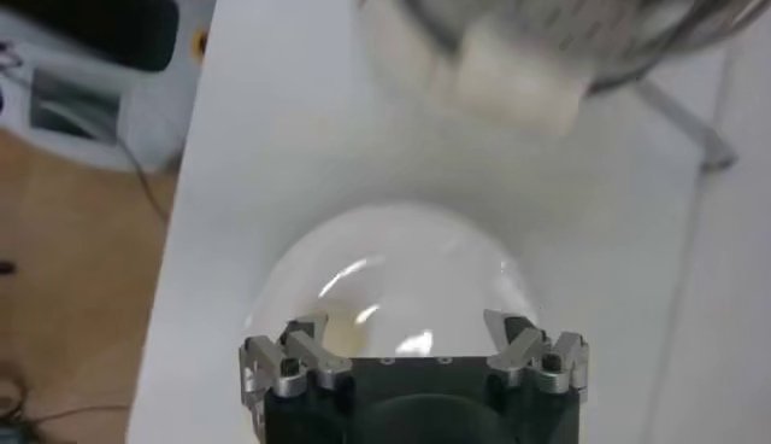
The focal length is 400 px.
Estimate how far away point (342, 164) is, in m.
0.419
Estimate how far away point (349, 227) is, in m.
0.414
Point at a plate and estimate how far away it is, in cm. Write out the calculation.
Position in the image: (398, 258)
Opposite edges: (266, 279), (521, 279)
Span in the image = 521 - 266 = 255 px
Actual span ≈ 27.6 cm
Depth = focal length · actual span / span in the image = 400 · 27.6 / 255 = 43.3 cm
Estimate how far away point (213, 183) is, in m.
0.399
